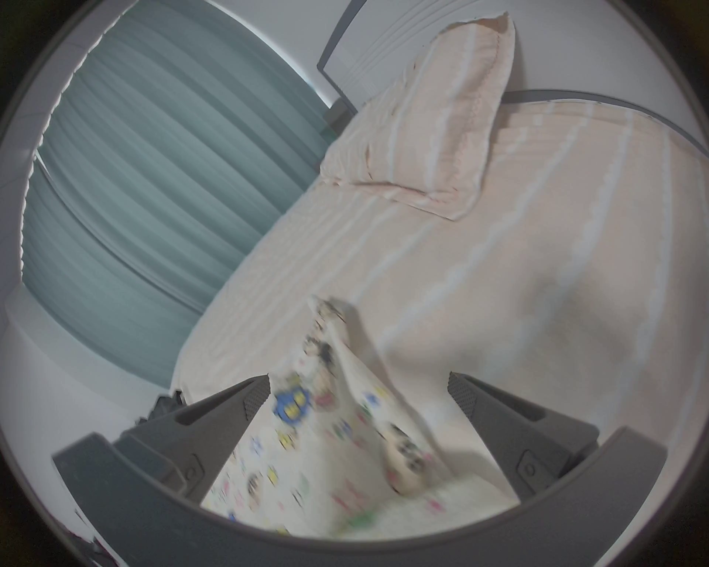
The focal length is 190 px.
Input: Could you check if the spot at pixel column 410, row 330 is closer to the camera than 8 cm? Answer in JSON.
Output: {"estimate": false}
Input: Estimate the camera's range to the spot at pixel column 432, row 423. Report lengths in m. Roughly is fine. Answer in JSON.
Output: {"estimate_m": 0.11}
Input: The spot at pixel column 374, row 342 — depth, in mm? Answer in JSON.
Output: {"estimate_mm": 171}
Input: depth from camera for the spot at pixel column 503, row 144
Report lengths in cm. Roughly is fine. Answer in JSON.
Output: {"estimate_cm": 20}
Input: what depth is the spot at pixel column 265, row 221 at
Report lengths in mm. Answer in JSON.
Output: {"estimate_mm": 1204}
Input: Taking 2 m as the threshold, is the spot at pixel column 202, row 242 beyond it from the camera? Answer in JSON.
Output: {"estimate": false}
